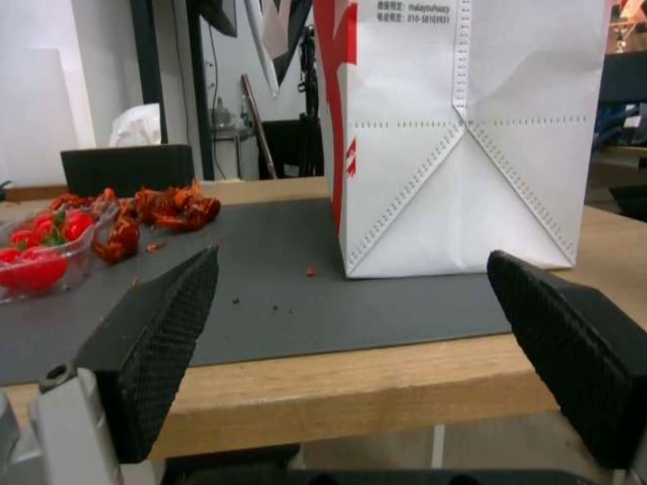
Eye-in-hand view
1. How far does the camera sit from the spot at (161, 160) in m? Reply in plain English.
It's 0.691 meters away.
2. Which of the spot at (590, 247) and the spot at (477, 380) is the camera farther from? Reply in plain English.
The spot at (590, 247) is deeper.
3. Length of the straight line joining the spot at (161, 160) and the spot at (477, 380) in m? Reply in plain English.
Around 0.692 meters.
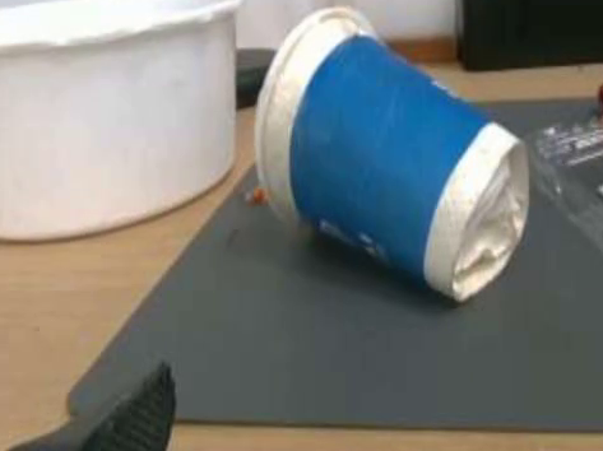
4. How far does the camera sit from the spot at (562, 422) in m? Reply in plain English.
It's 0.194 meters away.
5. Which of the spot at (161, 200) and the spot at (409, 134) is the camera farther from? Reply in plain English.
The spot at (161, 200) is deeper.
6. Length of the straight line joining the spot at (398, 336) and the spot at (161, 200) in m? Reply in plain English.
Around 0.202 meters.
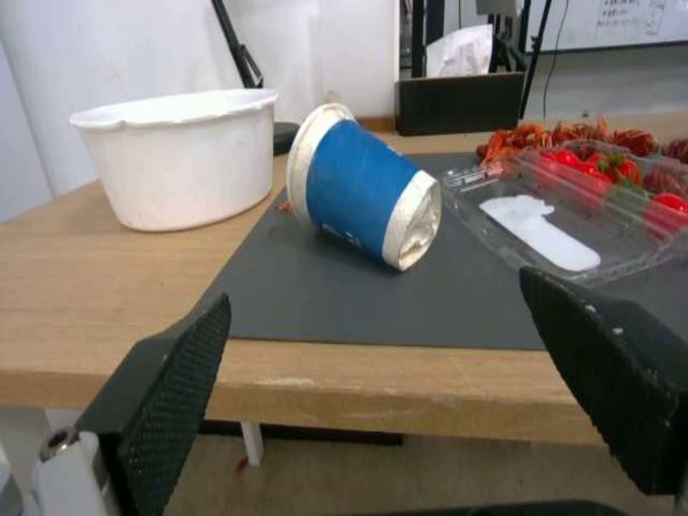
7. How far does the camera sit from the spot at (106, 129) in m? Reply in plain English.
It's 0.321 meters away.
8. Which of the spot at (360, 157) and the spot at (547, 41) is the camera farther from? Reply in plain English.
The spot at (547, 41) is deeper.
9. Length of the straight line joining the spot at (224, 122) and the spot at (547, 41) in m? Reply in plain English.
Around 2.455 meters.
